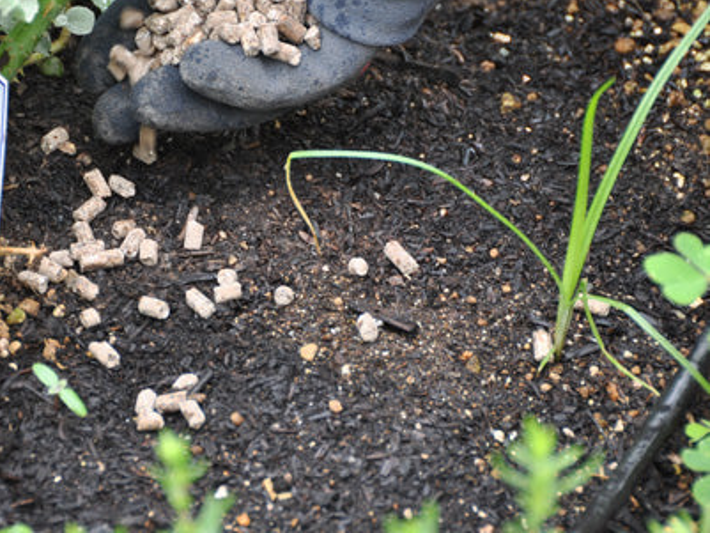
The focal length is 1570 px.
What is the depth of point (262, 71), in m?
0.652
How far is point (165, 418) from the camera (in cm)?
59.5
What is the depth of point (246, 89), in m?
0.648
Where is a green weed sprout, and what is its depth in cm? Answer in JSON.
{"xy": [61, 388], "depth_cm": 57.0}
